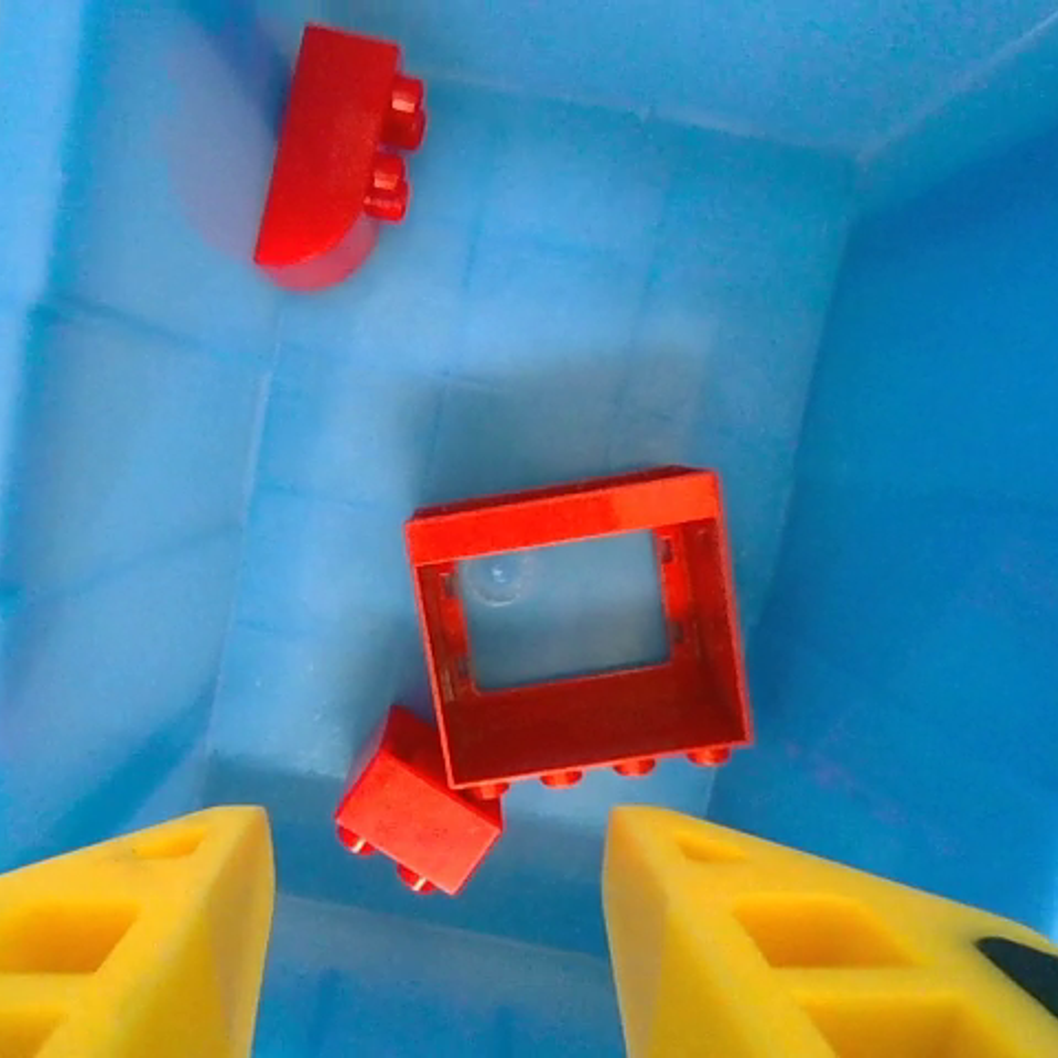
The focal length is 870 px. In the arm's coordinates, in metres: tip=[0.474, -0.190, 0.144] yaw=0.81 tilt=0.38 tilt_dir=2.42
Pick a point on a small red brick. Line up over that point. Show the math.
Small red brick: pixel (417, 801)
Where the gripper would land: (444, 665)
Offset right in the image: about -0.006 m
Offset up in the image: about -0.027 m
Image right, in the arm's axes = (cos(yaw), sin(yaw)) = (cos(0.81), sin(0.81)) = (0.689, 0.724)
Image up, in the arm's axes = (-sin(yaw), cos(yaw)) = (-0.724, 0.689)
Move = offset right * image right + offset up * image up = -0.006 * (0.689, 0.724) + (-0.027) * (-0.724, 0.689) = (0.015, -0.023) m
Target = tip + move = (0.474, -0.190) + (0.015, -0.023) = (0.489, -0.213) m
Length of the move = sqrt(0.015^2 + (-0.023)^2) = 0.027 m
Lined up before the move (within 0.02 m)? 0.027 >= 0.02, so no
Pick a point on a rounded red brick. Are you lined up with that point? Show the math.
Rounded red brick: pixel (333, 155)
Where the gripper would land: (444, 665)
Offset right in the image: about -0.021 m
Offset up in the image: about 0.104 m
Image right, in the arm's axes = (cos(yaw), sin(yaw)) = (cos(0.81), sin(0.81)) = (0.689, 0.724)
Image up, in the arm's axes = (-sin(yaw), cos(yaw)) = (-0.724, 0.689)
Move = offset right * image right + offset up * image up = -0.021 * (0.689, 0.724) + 0.104 * (-0.724, 0.689) = (-0.090, 0.056) m
Target = tip + move = (0.474, -0.190) + (-0.090, 0.056) = (0.384, -0.134) m
Length of the move = sqrt((-0.090)^2 + 0.056^2) = 0.106 m
Lined up (within 0.02 m)? 0.106 >= 0.02, so no
